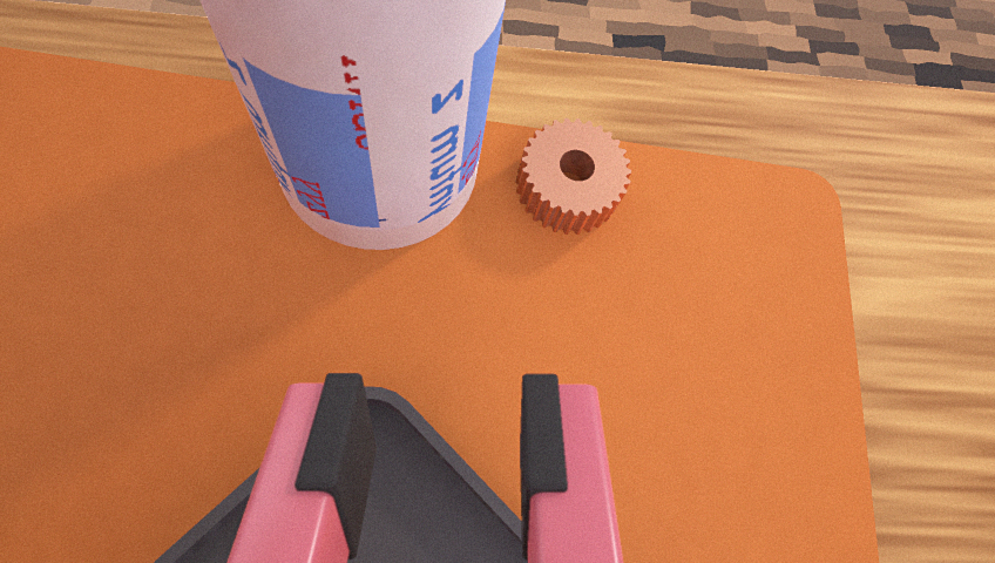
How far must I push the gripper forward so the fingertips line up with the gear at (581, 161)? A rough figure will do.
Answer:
about 12 centimetres
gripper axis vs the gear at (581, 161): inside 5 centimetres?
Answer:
yes
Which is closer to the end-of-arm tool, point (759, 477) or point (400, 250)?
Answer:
point (400, 250)
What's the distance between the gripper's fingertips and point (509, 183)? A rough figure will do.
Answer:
about 12 centimetres
